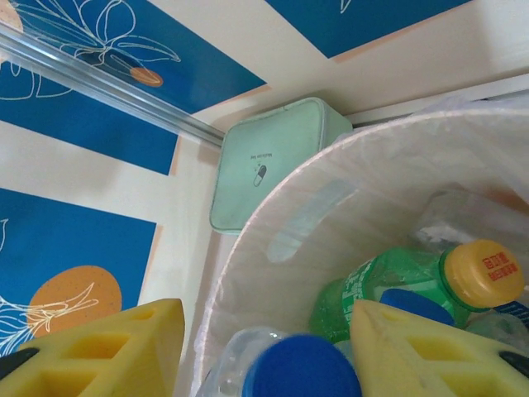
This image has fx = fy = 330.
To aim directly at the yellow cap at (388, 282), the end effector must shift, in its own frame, down.
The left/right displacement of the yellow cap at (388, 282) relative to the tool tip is 0.067 meters to the right.
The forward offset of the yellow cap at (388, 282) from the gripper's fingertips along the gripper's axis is 0.070 meters.
